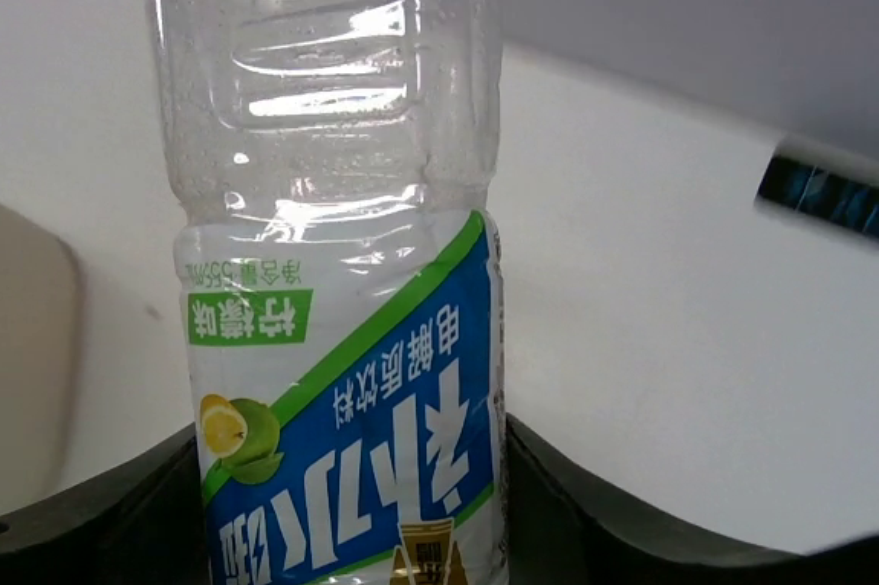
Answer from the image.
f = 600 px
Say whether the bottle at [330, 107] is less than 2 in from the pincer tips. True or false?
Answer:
false
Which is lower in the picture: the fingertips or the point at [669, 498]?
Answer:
the point at [669, 498]
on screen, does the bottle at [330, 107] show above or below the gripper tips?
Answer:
above
